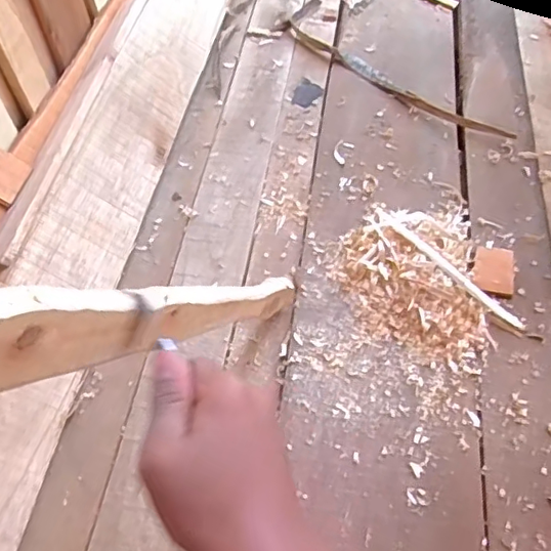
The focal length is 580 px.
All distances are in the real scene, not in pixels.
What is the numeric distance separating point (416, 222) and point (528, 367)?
0.687 ft

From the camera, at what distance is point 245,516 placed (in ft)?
0.940

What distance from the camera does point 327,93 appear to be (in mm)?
895

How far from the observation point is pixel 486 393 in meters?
0.595

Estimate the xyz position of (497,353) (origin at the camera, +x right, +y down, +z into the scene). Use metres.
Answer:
(0.235, 0.083, 0.617)

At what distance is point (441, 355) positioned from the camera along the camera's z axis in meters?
0.618

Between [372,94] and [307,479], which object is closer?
[307,479]

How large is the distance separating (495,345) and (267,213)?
32.0cm

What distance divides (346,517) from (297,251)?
31.4 centimetres

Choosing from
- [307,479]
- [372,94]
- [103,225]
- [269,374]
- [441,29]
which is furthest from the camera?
[441,29]

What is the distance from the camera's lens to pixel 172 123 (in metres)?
0.828

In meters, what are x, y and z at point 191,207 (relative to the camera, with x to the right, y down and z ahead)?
(-0.111, -0.089, 0.765)

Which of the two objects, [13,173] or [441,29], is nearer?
[13,173]

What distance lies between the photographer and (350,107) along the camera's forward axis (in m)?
0.868

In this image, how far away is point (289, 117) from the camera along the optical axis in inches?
34.26

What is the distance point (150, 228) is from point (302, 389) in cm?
29.9

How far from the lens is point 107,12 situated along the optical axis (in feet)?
2.970

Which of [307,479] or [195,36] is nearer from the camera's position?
[307,479]

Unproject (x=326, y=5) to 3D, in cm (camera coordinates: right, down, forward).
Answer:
(9.0, -47.8, 103.1)

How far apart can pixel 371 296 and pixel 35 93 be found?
1.611 ft

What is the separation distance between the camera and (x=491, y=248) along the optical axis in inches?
27.35

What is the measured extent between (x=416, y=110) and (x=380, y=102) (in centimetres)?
5.4

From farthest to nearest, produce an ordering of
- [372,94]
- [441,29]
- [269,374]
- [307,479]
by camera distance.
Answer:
[441,29] → [372,94] → [269,374] → [307,479]
